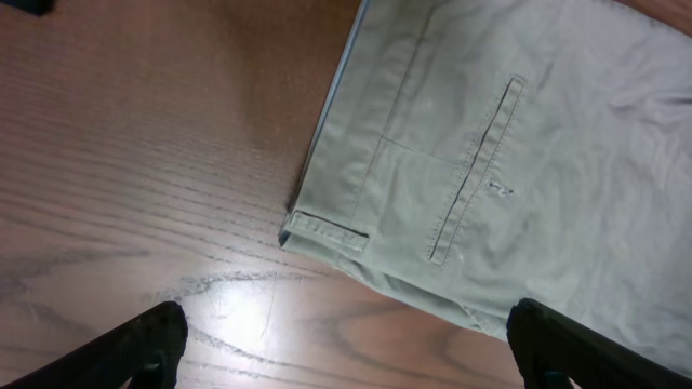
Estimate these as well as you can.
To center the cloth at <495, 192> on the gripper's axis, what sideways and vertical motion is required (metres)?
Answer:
The gripper should go 0.103 metres to the right and 0.035 metres down.
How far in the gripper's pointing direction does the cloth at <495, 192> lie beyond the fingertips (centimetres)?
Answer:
15.1 centimetres from the fingertips.
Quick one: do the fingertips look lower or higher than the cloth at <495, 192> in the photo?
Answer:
The fingertips are lower in the photo.
